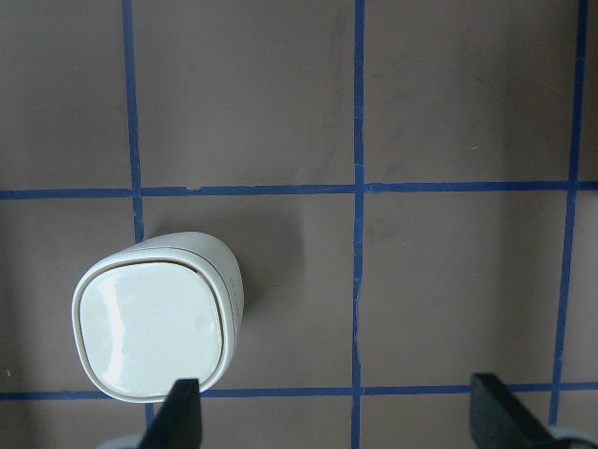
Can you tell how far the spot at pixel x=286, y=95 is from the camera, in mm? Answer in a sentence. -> From the lens, the spot at pixel x=286, y=95 is about 470mm away.
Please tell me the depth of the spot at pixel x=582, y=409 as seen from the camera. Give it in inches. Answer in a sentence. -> The camera sees the spot at pixel x=582, y=409 at a depth of 20.7in.
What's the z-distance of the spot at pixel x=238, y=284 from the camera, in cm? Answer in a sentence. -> The estimated depth of the spot at pixel x=238, y=284 from the camera is 44.6cm.
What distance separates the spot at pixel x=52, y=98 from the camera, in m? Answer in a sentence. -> The spot at pixel x=52, y=98 has a depth from the camera of 0.467m.
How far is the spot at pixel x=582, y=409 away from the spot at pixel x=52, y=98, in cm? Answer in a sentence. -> As the crow flies, the spot at pixel x=582, y=409 to the spot at pixel x=52, y=98 is 69.7cm.
